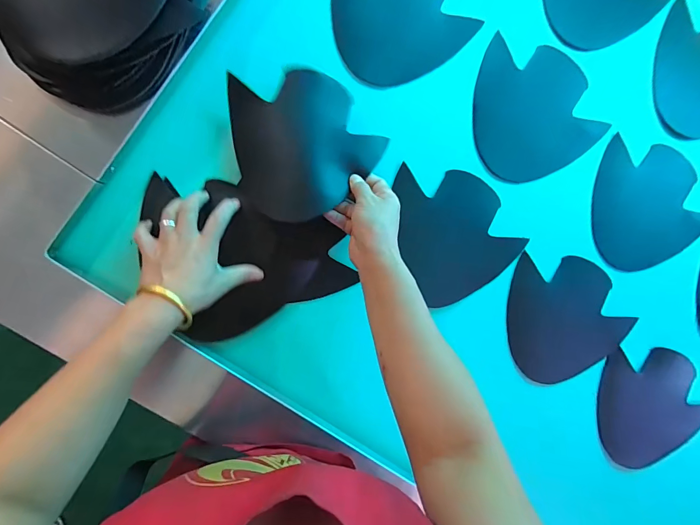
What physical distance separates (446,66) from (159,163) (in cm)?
40.3

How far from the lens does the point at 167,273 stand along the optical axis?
1.220 ft

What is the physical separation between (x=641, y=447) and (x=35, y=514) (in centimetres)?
76.7

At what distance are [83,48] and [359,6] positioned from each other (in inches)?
13.09

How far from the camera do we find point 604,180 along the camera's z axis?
51.5cm

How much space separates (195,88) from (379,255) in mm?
307

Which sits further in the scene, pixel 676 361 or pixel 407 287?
pixel 676 361

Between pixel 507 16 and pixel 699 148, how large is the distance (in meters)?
0.35

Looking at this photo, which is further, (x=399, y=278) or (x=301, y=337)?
(x=301, y=337)

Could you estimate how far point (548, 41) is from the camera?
0.50 metres

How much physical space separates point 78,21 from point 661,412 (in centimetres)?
94.3

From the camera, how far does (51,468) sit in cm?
28.4

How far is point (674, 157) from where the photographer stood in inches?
20.40

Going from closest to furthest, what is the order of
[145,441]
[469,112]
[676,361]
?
[145,441] < [469,112] < [676,361]

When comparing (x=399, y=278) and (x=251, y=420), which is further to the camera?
(x=251, y=420)

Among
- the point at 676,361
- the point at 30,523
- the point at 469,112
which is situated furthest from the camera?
the point at 676,361

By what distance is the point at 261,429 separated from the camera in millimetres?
486

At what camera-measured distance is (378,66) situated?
468 millimetres

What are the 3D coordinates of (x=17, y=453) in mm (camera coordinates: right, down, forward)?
(-262, 151, 276)

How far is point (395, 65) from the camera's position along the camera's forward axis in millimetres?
471

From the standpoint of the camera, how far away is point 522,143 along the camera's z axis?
0.51 metres

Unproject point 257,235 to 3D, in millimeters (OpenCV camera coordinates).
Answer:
(-121, -35, 457)

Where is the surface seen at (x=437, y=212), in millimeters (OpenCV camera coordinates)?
(122, -70, 491)
